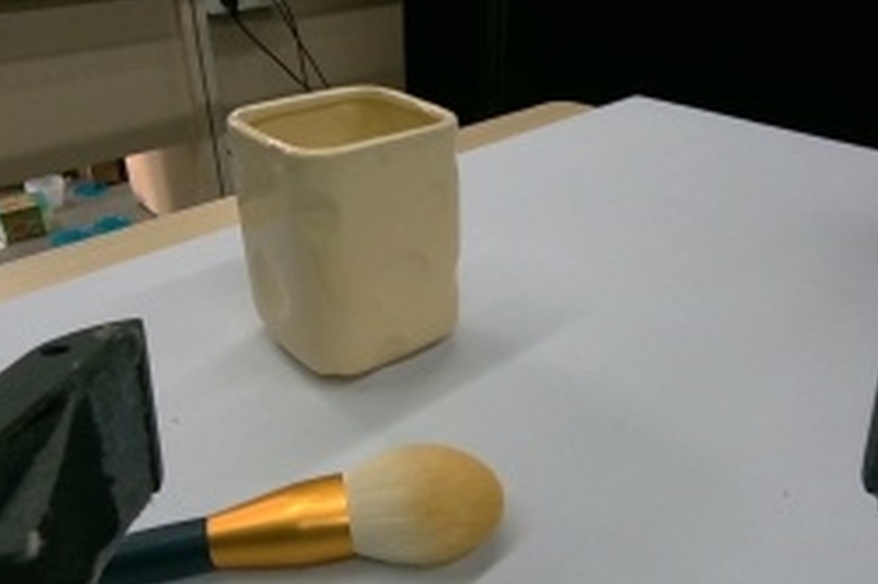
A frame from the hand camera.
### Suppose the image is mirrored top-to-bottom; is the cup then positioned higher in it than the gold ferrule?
no

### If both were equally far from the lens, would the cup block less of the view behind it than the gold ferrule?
no

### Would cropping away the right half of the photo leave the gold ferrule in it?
yes

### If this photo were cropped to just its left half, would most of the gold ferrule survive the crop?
yes

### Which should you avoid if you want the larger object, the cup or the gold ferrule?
the gold ferrule

